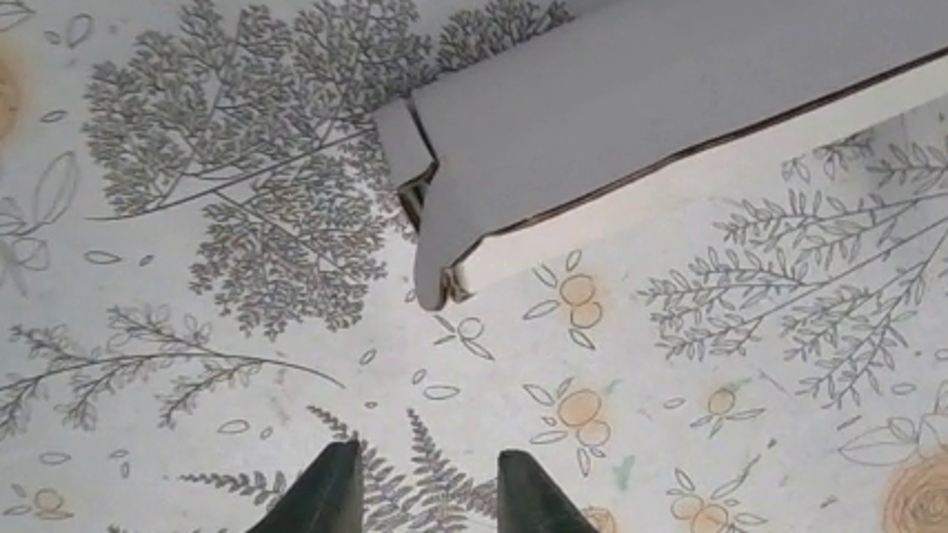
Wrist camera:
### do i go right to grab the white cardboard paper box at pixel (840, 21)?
Yes.

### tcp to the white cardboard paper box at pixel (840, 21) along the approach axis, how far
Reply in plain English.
The forward offset of the white cardboard paper box at pixel (840, 21) from the gripper's fingertips along the approach axis is 7.0 cm.

